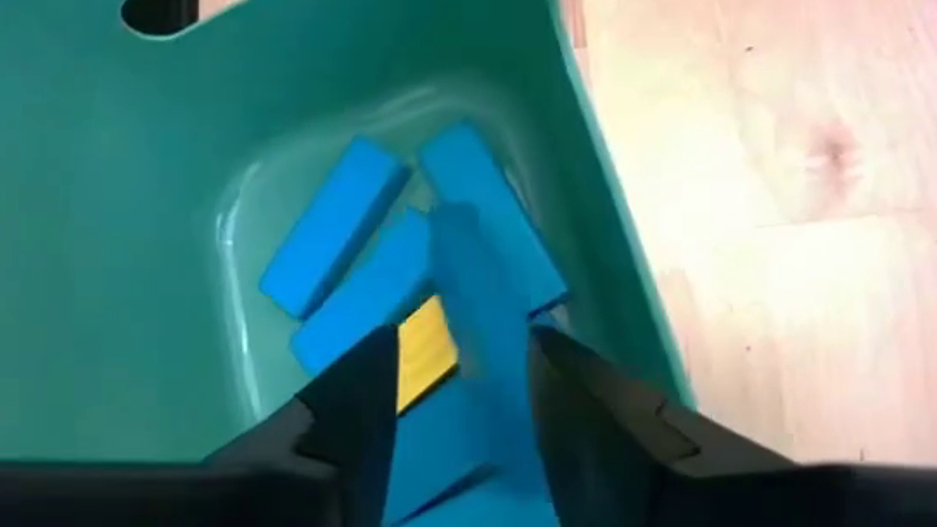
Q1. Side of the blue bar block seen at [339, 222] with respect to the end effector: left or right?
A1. Left, as far as I can tell.

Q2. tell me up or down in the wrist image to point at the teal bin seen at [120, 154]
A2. It has to go up to point at the teal bin.

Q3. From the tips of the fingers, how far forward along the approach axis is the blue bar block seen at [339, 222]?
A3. 11.4 cm in the pointing direction.

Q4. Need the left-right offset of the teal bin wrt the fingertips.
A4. Roughly 11.7 cm to the left for the teal bin.

